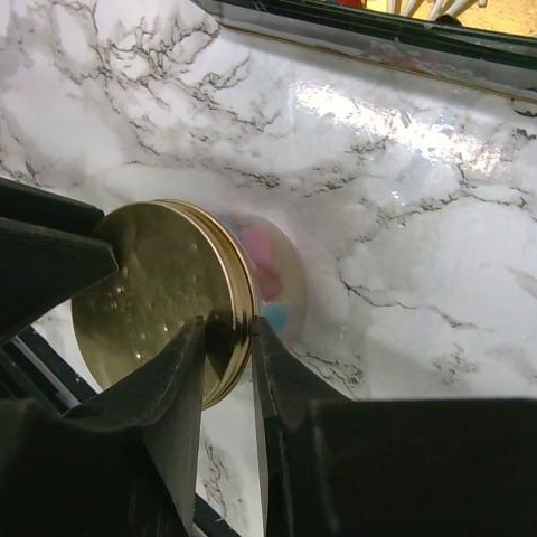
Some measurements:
Question: How far left/right must the TCP travel to sit in line with the gold lid at (182,267) (centimeters)?
Answer: left: 1.6 cm

Question: The gold lid at (182,267): still ahead of the fingertips after they advance 3 cm in the direction they face? Yes or no?
Answer: no

